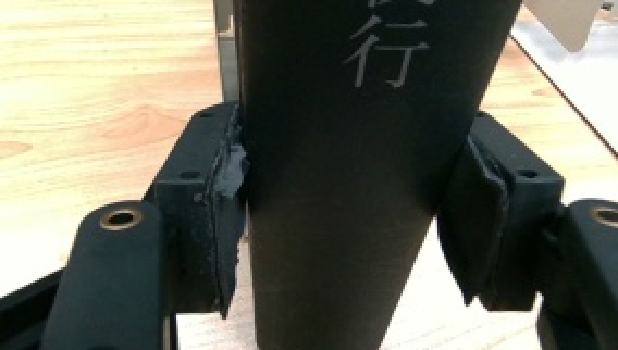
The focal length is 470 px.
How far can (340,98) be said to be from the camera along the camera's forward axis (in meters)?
0.069

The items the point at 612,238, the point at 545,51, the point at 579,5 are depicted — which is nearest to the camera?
the point at 612,238

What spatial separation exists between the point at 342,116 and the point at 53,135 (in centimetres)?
16.8

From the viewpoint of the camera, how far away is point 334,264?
3.68 inches

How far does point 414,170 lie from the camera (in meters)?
0.082

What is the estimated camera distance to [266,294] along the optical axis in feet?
0.377

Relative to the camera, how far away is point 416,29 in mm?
62

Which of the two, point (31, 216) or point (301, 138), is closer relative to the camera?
point (301, 138)

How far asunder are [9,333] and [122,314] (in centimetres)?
2.3

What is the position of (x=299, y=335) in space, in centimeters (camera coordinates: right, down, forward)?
(-0.3, 4.2, 12.6)

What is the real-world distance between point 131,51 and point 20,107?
0.061 meters

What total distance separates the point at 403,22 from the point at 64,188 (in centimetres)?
15.9

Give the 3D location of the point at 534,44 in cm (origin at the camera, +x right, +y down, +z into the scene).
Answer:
(13.2, -7.7, 27.4)

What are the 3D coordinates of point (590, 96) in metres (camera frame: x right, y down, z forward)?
(0.145, -0.040, 0.242)

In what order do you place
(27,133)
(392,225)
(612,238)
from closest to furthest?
1. (612,238)
2. (392,225)
3. (27,133)

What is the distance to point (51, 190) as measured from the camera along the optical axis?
17.7cm

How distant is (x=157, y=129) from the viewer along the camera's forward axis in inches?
8.02

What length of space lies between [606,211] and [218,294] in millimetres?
64

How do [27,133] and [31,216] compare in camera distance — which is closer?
[31,216]

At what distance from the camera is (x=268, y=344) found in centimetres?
13.6

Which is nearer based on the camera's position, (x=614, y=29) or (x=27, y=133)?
(x=27, y=133)

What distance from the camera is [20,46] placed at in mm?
238
